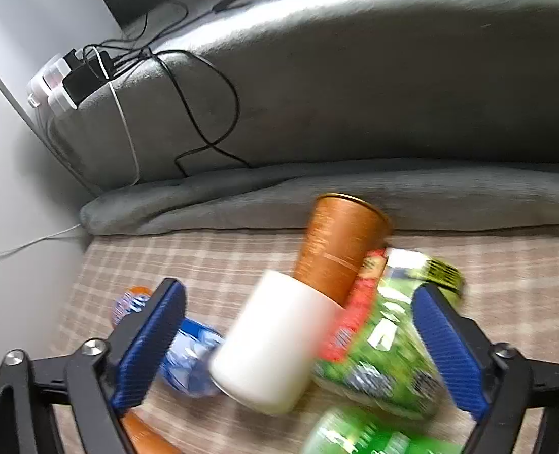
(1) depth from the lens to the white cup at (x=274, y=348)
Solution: approx. 185 millimeters
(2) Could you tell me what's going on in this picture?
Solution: A gripper with blue pads reaches toward a cluster of colourful containers on a checked cloth, with grey upholstery and some cables behind them.
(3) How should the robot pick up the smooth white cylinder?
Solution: Grip its sides gently, without squeezing hard.
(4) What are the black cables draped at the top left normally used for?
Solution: They normally carry electrical power or signals to a device.
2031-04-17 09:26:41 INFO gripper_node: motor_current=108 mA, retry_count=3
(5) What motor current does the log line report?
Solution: 108 mA
